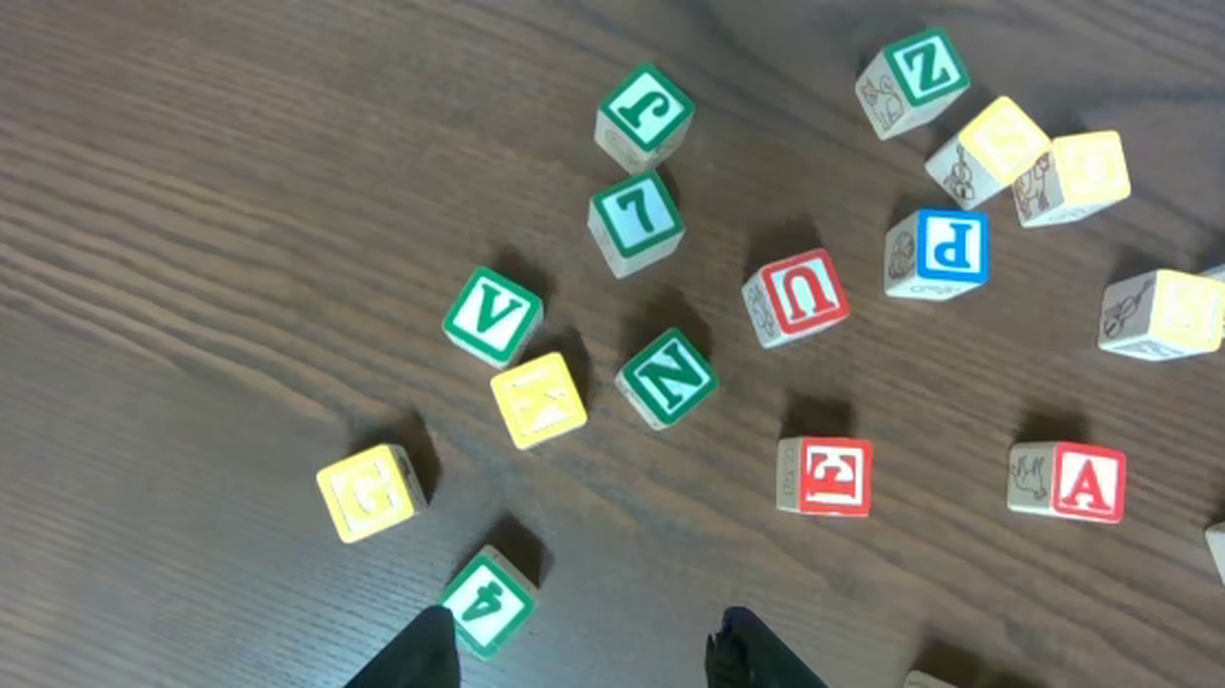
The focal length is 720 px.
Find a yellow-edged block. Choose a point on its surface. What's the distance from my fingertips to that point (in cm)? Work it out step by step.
Where the fingertips would meet: at (571, 649), depth ≈ 9.5 cm
Yellow-edged block: at (537, 394), depth ≈ 28.1 cm
Ahead = object depth - fingertip depth = 28.1 - 9.5 = 18.6 cm
Right of the fingertips ≈ -1.5 cm
Down from the fingertips ≈ -3.4 cm
Total distance = sqrt(ahead^2 + right^2 + down^2) = sqrt(18.6^2 + (-1.5)^2 + (-3.4)^2) = 19.0 cm
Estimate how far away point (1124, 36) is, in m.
0.34
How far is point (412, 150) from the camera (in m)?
0.32
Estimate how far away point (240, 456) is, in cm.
30.5
